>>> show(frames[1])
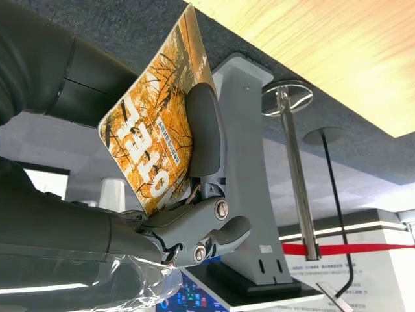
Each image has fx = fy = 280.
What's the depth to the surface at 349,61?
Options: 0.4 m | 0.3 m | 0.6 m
0.3 m
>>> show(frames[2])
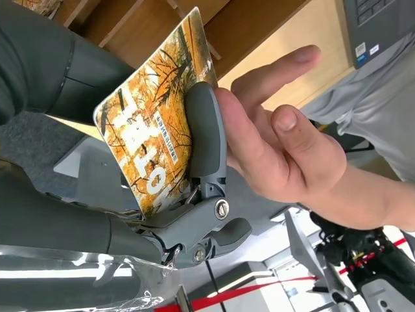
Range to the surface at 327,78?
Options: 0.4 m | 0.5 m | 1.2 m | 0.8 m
0.5 m
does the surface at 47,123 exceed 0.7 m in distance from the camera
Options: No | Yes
Yes
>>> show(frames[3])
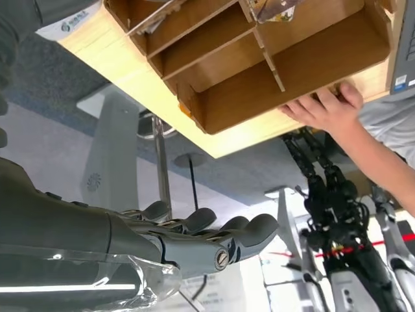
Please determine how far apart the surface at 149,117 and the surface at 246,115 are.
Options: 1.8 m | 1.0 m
1.8 m
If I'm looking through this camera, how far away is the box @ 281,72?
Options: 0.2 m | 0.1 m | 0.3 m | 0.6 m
0.3 m
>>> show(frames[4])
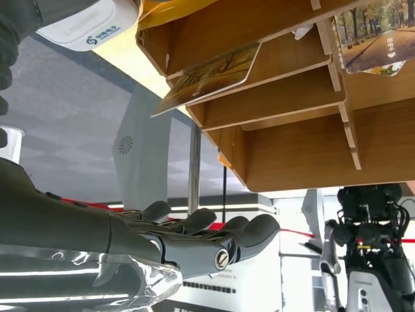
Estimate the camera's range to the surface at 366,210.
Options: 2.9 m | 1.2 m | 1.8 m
1.8 m
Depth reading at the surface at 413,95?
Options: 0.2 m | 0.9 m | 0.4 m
0.2 m
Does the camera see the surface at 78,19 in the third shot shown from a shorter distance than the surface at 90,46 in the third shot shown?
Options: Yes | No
Yes
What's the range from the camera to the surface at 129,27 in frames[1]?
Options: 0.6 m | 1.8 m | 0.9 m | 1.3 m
1.3 m
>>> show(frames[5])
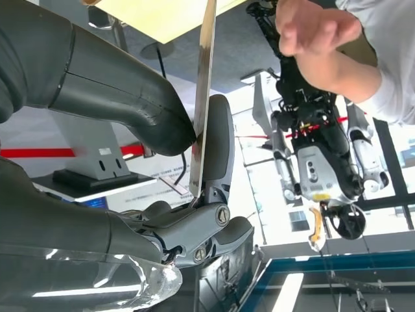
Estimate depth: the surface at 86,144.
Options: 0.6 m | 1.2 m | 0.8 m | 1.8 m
1.2 m
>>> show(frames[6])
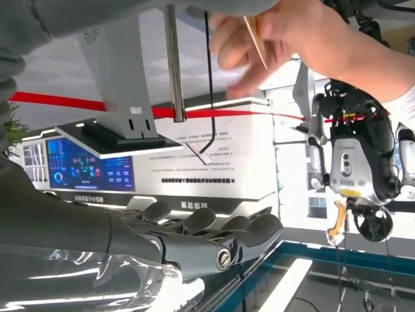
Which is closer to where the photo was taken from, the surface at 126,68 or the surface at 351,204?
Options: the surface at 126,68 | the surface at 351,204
the surface at 126,68
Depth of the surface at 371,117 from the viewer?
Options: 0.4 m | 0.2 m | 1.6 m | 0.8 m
1.6 m
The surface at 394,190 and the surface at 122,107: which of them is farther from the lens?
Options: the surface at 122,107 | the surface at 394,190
the surface at 394,190
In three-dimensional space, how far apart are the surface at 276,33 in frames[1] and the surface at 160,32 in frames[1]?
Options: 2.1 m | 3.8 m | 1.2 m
1.2 m
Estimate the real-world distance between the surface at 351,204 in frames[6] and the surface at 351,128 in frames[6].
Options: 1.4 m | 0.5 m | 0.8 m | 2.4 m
0.5 m
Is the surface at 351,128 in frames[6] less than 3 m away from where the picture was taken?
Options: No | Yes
Yes
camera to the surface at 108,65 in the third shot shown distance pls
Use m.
0.4 m
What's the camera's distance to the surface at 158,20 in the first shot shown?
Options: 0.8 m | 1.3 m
1.3 m
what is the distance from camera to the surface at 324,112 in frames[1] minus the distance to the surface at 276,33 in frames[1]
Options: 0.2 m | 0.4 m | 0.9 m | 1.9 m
1.9 m
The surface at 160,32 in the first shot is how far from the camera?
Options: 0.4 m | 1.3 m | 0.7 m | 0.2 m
1.3 m
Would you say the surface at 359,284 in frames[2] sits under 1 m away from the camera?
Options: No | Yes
No
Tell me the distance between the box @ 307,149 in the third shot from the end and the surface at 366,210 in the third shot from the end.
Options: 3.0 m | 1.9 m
1.9 m
